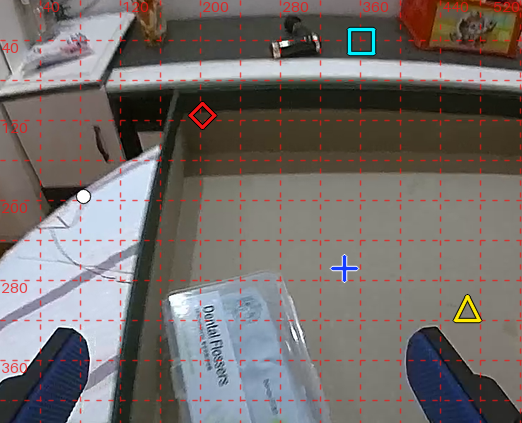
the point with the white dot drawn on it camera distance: 295 millimetres.
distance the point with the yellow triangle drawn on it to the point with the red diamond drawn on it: 206 millimetres.
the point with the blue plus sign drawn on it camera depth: 247 millimetres.
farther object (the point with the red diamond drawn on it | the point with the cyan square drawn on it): The point with the cyan square drawn on it.
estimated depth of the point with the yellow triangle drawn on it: 225 millimetres.
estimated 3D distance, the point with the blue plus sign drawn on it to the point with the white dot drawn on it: 187 millimetres.
